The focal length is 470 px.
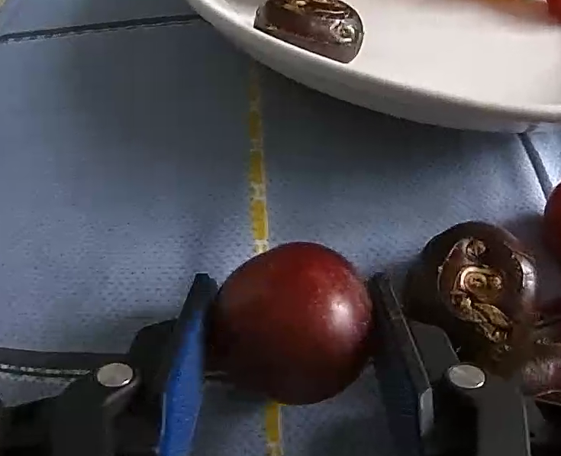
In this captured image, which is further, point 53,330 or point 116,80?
point 116,80

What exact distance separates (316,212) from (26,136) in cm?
12.1

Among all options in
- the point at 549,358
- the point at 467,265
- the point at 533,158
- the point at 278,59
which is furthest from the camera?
the point at 533,158

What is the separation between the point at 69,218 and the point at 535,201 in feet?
0.541

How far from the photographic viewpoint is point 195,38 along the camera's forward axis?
0.657 feet

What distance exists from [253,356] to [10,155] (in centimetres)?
13.3

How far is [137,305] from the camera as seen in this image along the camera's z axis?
0.135m

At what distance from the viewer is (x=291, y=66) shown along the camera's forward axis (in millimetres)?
142

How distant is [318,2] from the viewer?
0.514 feet

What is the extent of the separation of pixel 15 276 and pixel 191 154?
0.248 ft

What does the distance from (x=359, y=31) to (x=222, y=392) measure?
0.132m

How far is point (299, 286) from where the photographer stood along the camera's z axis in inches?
3.98

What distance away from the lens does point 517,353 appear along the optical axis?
0.333 ft

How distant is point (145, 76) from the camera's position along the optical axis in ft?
0.612

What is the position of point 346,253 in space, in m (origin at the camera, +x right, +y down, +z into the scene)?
(0.020, 0.008, 0.144)

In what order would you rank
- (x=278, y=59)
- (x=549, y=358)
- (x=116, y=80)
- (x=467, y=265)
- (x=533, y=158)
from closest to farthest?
(x=549, y=358) → (x=467, y=265) → (x=278, y=59) → (x=533, y=158) → (x=116, y=80)

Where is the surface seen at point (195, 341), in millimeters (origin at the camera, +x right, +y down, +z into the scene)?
(-18, 24, 97)

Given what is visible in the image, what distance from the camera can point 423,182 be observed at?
15.8 centimetres

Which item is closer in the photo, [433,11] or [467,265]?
[467,265]

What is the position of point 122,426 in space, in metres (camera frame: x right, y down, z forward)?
(-0.027, 0.035, 0.073)

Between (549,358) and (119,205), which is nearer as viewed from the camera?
(549,358)

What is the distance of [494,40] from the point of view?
193mm

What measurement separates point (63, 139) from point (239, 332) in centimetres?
11.6
